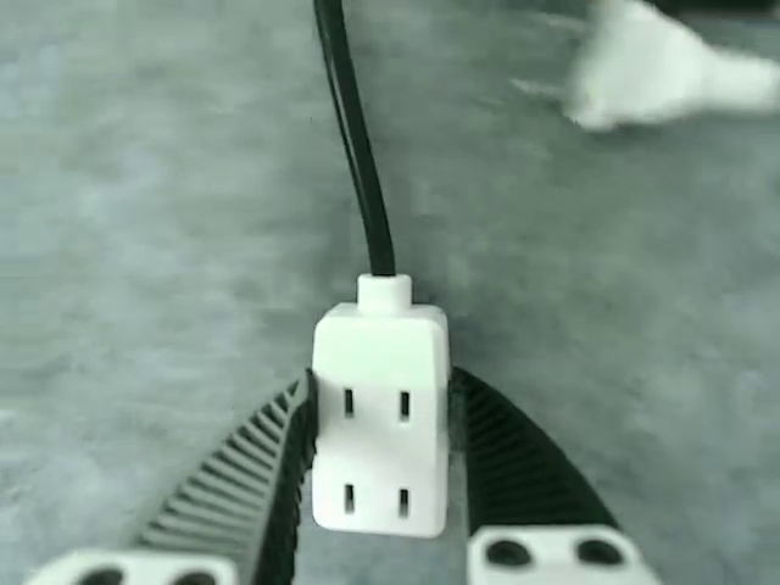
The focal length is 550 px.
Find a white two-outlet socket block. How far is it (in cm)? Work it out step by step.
Pixel: (380, 354)
Edges: (378, 532), (382, 277)
Size in pixels = sqrt((382 - 378)^2 + (532 - 277)^2) = 255 px
True size: about 5.5 cm
Depth = focal length * true size / size in pixels = 550 * 5.5 / 255 = 11.9 cm
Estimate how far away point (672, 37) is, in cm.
10.2
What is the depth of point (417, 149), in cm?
11.8
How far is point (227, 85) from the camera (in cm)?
11.2
